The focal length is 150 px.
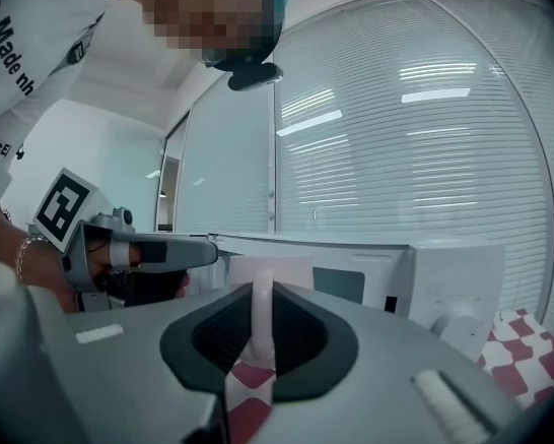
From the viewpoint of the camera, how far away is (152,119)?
6.289 feet

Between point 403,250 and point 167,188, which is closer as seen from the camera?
point 403,250

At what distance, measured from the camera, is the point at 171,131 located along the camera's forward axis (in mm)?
1914

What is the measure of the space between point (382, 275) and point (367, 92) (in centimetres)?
66.6

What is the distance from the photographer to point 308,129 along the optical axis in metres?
0.573

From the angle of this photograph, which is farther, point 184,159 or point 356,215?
point 184,159

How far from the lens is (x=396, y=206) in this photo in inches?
16.09

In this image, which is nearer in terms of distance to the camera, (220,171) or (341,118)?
(341,118)

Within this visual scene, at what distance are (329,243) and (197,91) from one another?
92.21 inches

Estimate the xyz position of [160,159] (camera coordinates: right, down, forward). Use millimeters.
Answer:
(-1957, -1045, 2052)

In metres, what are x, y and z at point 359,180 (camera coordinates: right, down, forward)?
(0.278, -0.135, 0.470)

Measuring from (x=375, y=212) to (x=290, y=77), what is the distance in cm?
80.5

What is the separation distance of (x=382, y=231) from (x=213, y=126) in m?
1.317

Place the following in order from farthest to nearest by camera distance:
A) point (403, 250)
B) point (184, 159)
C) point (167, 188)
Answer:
1. point (167, 188)
2. point (184, 159)
3. point (403, 250)

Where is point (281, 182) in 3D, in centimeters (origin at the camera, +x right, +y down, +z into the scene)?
(2.0, -16.7, 63.2)

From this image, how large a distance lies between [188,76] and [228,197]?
3008mm

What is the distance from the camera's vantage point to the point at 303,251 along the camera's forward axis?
0.764 ft

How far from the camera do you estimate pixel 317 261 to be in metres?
0.221

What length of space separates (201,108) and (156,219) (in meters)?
1.789

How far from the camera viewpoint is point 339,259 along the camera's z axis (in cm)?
20.4

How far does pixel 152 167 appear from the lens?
6.461ft

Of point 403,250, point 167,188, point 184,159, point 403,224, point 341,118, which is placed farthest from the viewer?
point 167,188

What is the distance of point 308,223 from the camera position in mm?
561
